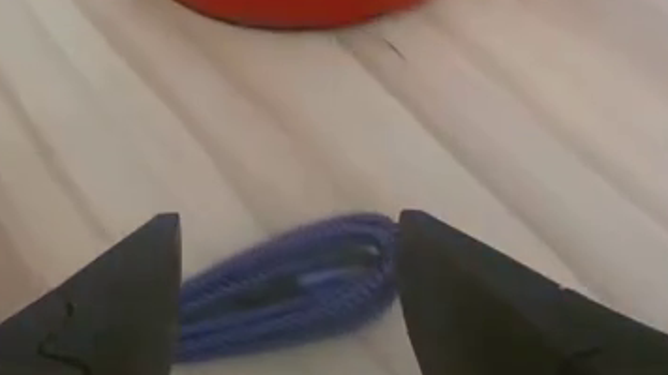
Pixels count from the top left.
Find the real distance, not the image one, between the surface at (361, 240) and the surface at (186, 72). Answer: Approx. 79 mm.
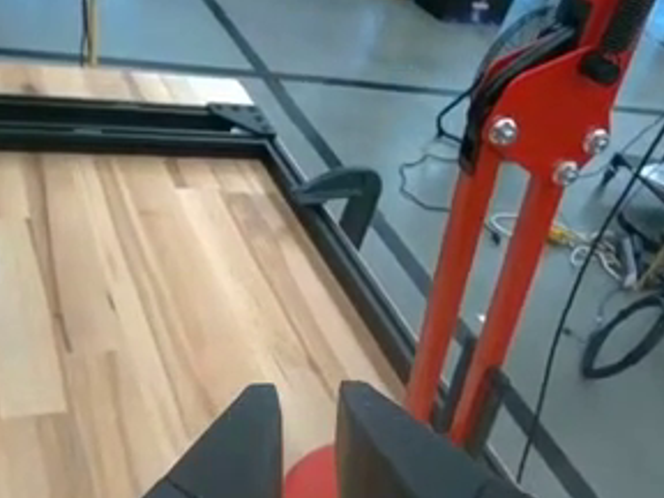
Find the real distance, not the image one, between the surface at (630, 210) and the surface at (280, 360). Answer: Approx. 2748 mm.
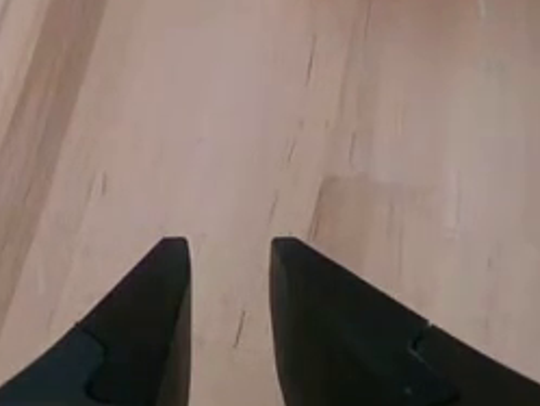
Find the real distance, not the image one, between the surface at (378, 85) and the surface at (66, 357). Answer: Approx. 243 mm.
